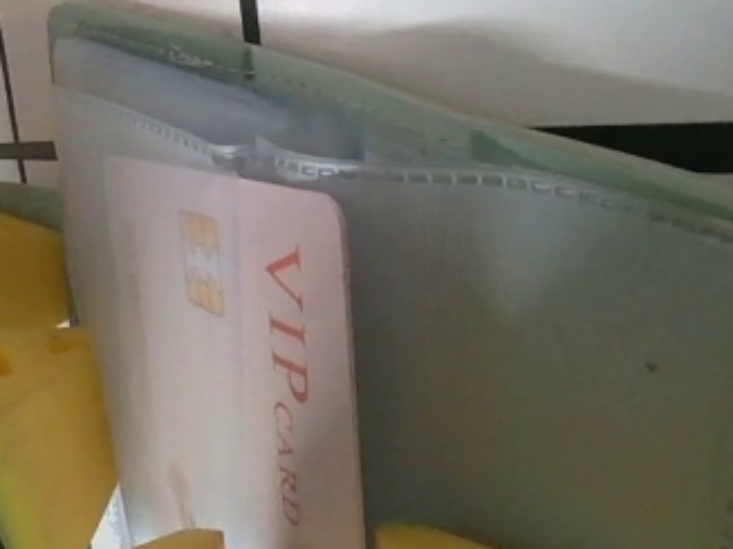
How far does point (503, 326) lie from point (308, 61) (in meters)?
0.043

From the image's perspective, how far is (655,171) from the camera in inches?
2.77

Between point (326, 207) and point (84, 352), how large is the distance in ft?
0.204

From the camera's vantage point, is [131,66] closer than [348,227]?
No

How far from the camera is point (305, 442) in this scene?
0.303 ft

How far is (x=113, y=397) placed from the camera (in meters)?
0.130

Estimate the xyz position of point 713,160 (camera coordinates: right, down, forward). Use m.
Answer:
(0.027, -0.009, 0.071)

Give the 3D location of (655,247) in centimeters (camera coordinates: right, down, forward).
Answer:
(2.1, -0.2, 6.7)

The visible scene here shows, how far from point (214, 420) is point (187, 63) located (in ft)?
0.156

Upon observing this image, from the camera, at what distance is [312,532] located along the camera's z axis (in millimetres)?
95

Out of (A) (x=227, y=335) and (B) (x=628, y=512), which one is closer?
(B) (x=628, y=512)

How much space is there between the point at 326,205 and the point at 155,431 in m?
0.053

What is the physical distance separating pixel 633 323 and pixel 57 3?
13.0 centimetres

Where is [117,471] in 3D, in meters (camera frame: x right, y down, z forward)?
(-0.038, 0.030, 0.135)

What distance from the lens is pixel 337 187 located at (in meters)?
0.090

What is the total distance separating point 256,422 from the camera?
99 millimetres

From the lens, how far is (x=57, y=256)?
17.1cm

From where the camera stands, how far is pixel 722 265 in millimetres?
64

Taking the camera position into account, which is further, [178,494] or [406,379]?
[178,494]

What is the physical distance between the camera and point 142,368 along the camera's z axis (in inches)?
4.71
